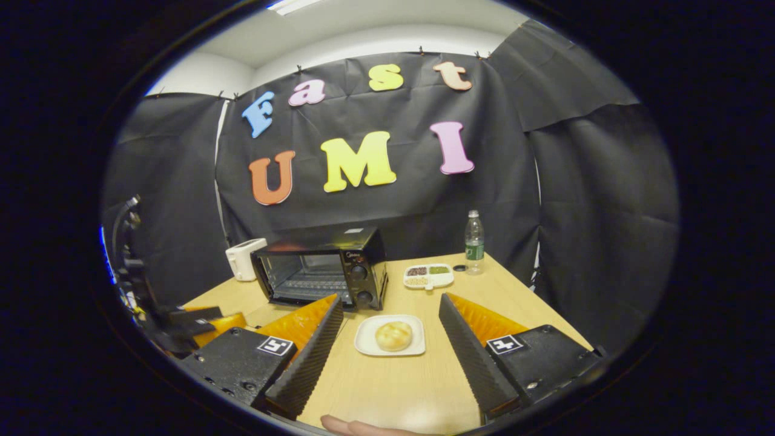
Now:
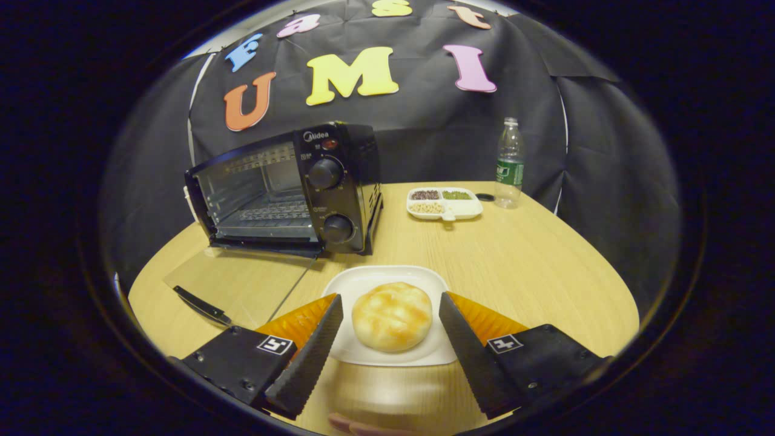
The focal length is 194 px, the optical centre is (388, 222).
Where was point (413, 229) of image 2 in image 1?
[407, 295]
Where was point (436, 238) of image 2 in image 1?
[421, 300]
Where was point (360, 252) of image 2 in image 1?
[376, 309]
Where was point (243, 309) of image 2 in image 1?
hidden
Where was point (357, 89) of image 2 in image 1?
[364, 179]
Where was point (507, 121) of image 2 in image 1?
[471, 213]
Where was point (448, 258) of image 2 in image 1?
[426, 311]
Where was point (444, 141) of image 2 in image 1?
[433, 221]
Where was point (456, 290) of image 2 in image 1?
[427, 327]
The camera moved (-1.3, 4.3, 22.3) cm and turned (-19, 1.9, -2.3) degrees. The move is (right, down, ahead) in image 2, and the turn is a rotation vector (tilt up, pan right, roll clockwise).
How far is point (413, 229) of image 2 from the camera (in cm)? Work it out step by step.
Match in image 1: (407, 295)
Lens distortion: too large to triangulate
Depth by eye ≈ 32.7 cm
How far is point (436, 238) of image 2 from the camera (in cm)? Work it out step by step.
Match in image 1: (421, 300)
Lens distortion: too large to triangulate
Depth by eye ≈ 29.4 cm
